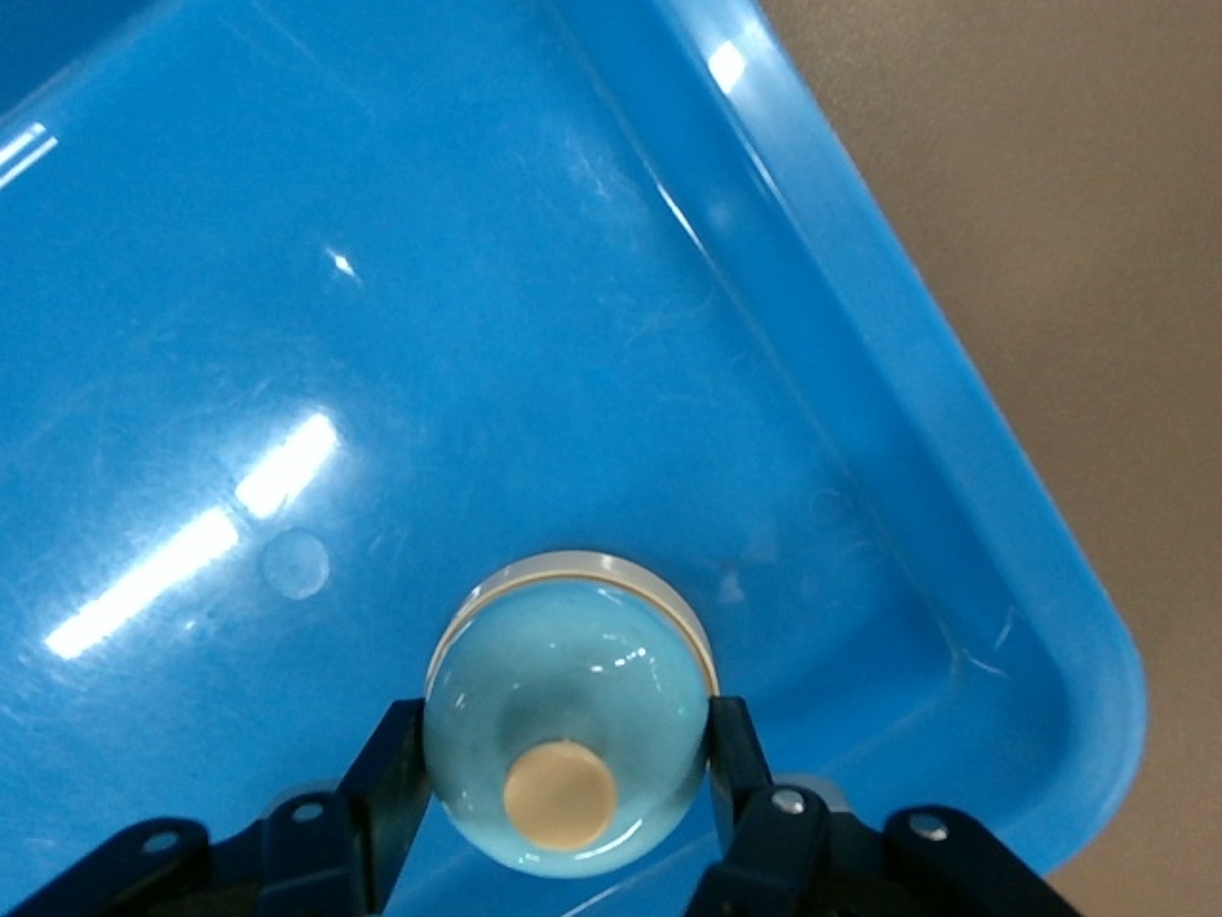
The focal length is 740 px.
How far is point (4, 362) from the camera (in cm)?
15.8
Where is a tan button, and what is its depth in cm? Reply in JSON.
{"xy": [558, 788], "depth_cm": 13.1}
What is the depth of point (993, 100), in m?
0.153
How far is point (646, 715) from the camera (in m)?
0.138
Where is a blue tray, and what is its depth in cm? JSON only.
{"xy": [396, 300], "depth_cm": 15.7}
